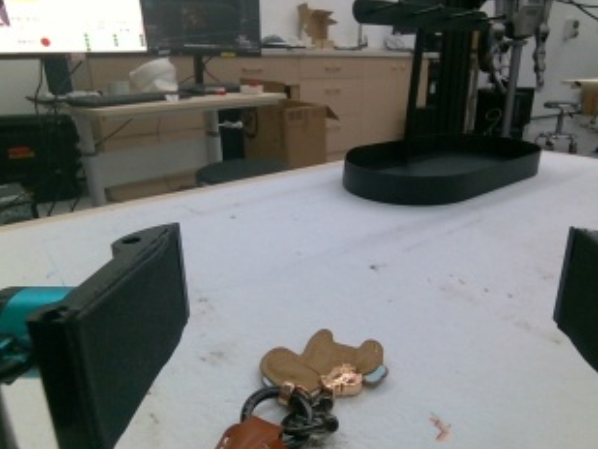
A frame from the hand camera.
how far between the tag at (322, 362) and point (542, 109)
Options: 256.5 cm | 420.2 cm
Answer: 420.2 cm
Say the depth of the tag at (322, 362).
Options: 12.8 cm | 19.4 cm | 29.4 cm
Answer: 19.4 cm
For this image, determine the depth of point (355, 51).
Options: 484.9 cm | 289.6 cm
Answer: 289.6 cm
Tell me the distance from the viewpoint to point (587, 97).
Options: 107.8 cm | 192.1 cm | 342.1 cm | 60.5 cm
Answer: 342.1 cm
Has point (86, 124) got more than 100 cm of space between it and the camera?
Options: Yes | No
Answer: Yes
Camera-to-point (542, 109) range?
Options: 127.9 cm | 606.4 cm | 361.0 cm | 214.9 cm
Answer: 361.0 cm
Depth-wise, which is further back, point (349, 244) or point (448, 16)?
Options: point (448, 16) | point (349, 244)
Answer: point (448, 16)
